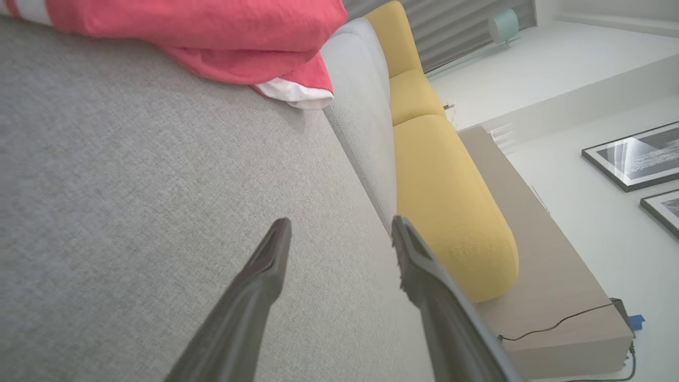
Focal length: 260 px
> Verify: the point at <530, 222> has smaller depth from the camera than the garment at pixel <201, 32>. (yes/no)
No.
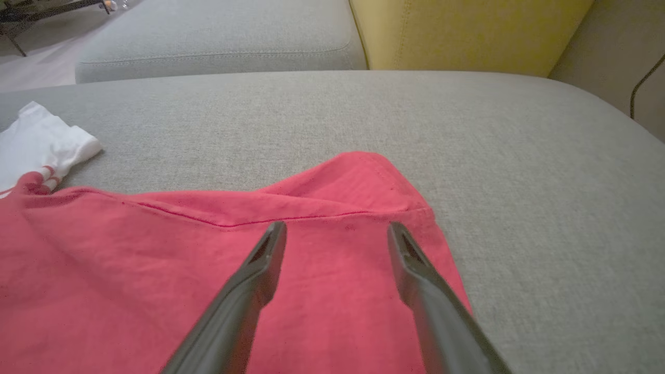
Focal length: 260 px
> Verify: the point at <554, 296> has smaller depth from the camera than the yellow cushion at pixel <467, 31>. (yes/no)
Yes.
